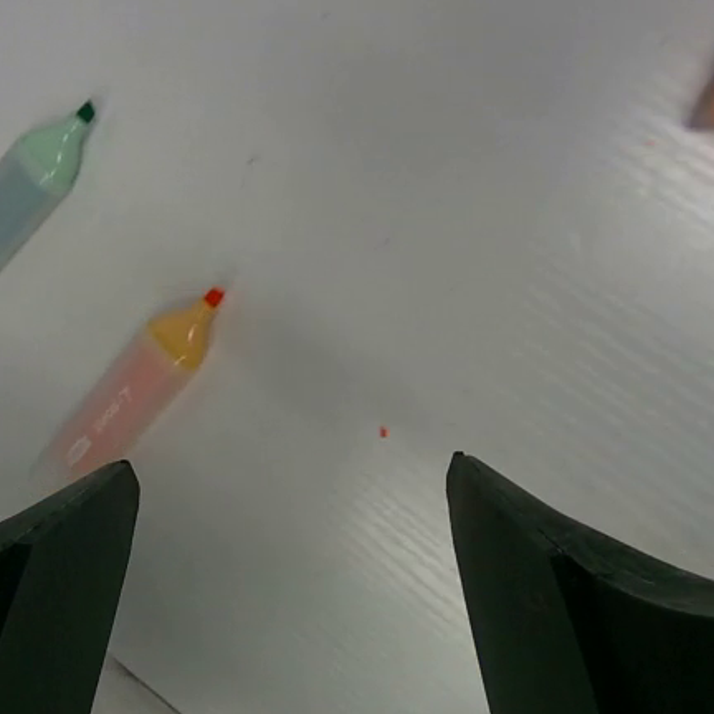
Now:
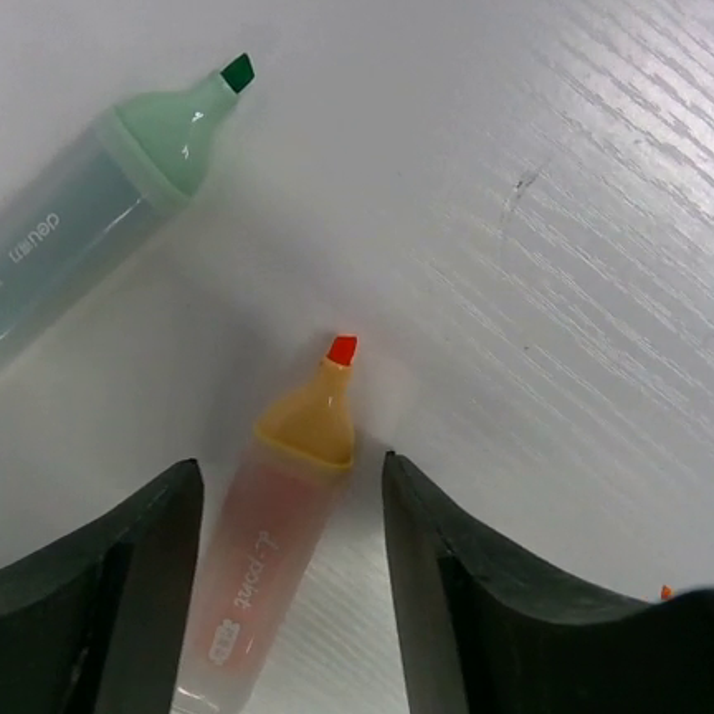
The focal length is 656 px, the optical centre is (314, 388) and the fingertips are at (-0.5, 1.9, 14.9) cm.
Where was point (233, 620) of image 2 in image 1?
[88, 438]
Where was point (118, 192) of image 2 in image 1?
[25, 185]
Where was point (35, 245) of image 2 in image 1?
out of view
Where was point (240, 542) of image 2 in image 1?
[110, 390]
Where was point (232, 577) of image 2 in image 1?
[96, 411]
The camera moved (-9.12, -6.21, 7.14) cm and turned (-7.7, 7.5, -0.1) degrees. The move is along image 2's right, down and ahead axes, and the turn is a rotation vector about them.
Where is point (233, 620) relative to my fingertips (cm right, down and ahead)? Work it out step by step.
Same point in image 1: (88, 438)
Lens distortion: small
Without the rotation = (88, 438) rotated by (7.7, -7.5, 0.1) degrees = (-13, 349)
Parallax in y = 349 − 620 = -271 px
Pixels from centre = 349 − 388 = -39 px
Depth = (focal length × move down − pixels from centre × move ahead) / parallax = (656 × (-6.21) − (-39) × 7.14) / (-271) = (-4073.76 − (-278.46)) / (-271) = -3795.3 / (-271) = 14.0 cm
Right of the camera = (x − centre x) × depth / focal length = (233 − 314) × 14.0 / 656 = -1.7 cm
Down from the camera = (y − centre y) × depth / focal length = (620 − 388) × 14.0 / 656 = 5.0 cm
From the fingertips = (right, down, depth) − fingertips = (-1.7, 5.0, 14.0) − (-0.5, 1.9, 14.9) = (-1.2, 3.1, -0.9) cm
If I closed now, would that point be between the fingertips? maybe
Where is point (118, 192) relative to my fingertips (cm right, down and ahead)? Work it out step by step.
Same point in image 1: (25, 185)
Lens distortion: small
Without the rotation = (25, 185) rotated by (7.7, -7.5, 0.1) degrees = (-104, 63)
Parallax in x = -104 − 118 = -222 px
Pixels from centre = -104 − 314 = -418 px
Depth = (focal length × move right − pixels from centre × move ahead) / parallax = (656 × (-9.12) − (-418) × 7.14) / (-222) = (-5982.72 − (-2984.52)) / (-222) = -2998.2 / (-222) = 13.5 cm
Right of the camera = (x − centre x) × depth / focal length = (118 − 314) × 13.5 / 656 = -4.0 cm
Down from the camera = (y − centre y) × depth / focal length = (192 − 388) × 13.5 / 656 = -4.0 cm
From the fingertips = (right, down, depth) − fingertips = (-4.0, -4.0, 13.5) − (-0.5, 1.9, 14.9) = (-3.5, -5.9, -1.4) cm
If I closed now, would that point be between the fingertips? no
